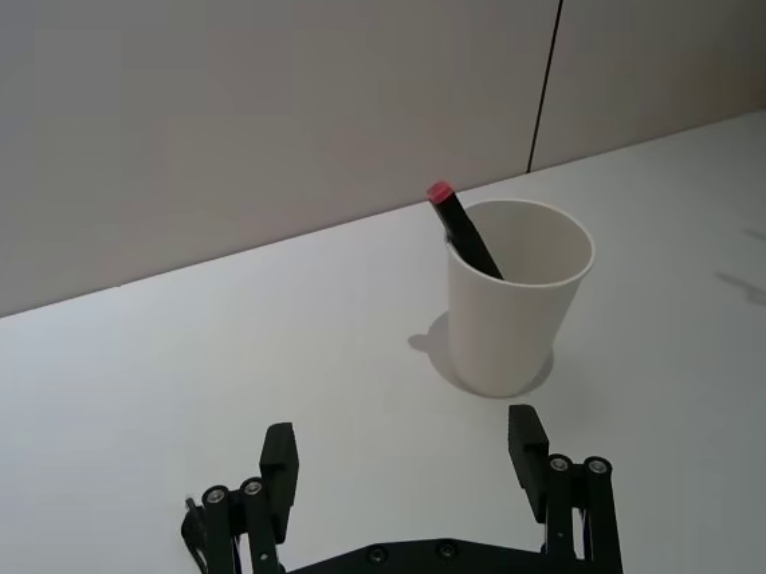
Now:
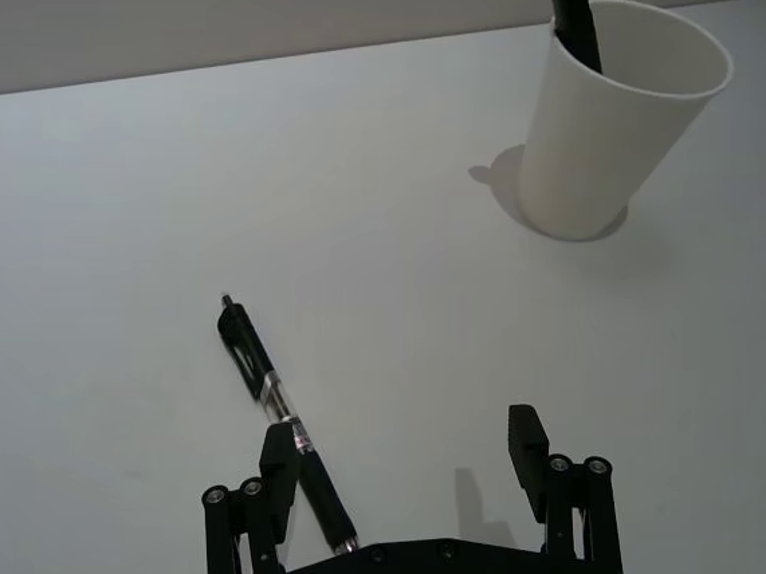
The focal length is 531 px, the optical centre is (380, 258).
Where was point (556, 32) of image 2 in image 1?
[448, 239]
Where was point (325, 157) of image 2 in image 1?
[278, 347]
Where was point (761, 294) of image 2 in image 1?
[681, 424]
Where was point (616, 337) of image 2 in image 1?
hidden
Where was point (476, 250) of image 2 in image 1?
[420, 420]
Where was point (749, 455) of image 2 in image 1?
out of view
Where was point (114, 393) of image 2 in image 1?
out of view
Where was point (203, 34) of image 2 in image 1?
[164, 246]
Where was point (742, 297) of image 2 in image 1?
[664, 430]
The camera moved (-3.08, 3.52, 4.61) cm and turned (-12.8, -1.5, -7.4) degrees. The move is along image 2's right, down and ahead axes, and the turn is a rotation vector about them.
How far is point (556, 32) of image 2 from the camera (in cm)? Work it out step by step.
Same point in image 1: (448, 239)
Lens distortion: small
Without the rotation = (448, 239) rotated by (12.8, 1.5, 7.4) degrees = (474, 128)
Disparity in y = 128 - 32 = 96 px
Pixels from centre = 128 - 258 = -130 px
Depth = (focal length * move down - pixels from centre * move ahead) / disparity = (531 * 3.52 - (-130) * 4.61) / 96 = (1869.12 - (-599.3)) / 96 = 2468.42 / 96 = 25.7 cm
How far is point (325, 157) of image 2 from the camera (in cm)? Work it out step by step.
Same point in image 1: (278, 347)
Lens distortion: small
Without the rotation = (278, 347) rotated by (12.8, 1.5, 7.4) degrees = (290, 215)
Disparity in y = 215 - 157 = 58 px
Pixels from centre = 215 - 258 = -43 px
Depth = (focal length * move down - pixels from centre * move ahead) / disparity = (531 * 3.52 - (-43) * 4.61) / 58 = (1869.12 - (-198.23)) / 58 = 2067.35 / 58 = 35.6 cm
